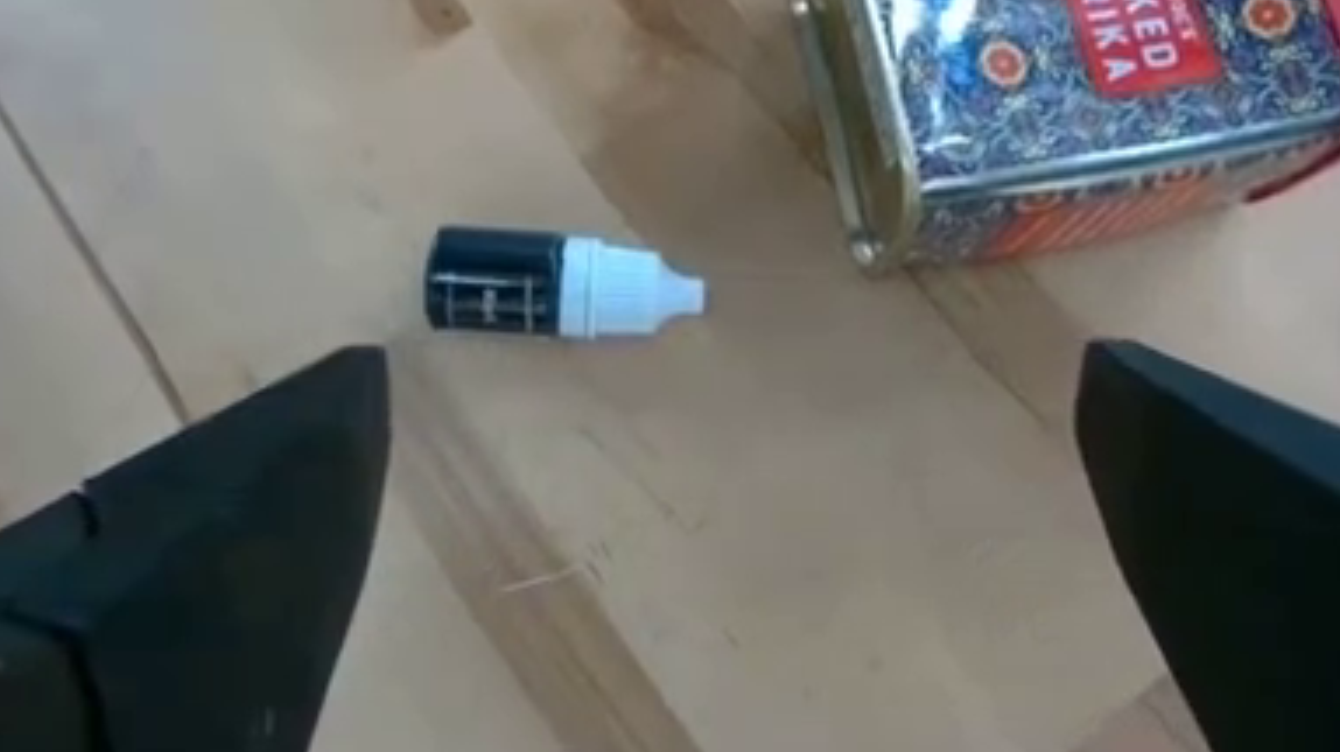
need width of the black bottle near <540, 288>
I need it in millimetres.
About 18 mm across.
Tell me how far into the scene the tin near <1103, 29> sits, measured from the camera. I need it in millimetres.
About 182 mm.
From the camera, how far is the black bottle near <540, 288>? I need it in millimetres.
Approximately 197 mm.
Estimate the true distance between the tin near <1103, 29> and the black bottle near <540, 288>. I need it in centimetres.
10.2 cm or so.
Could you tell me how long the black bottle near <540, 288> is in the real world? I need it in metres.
I make the black bottle near <540, 288> about 0.050 m.
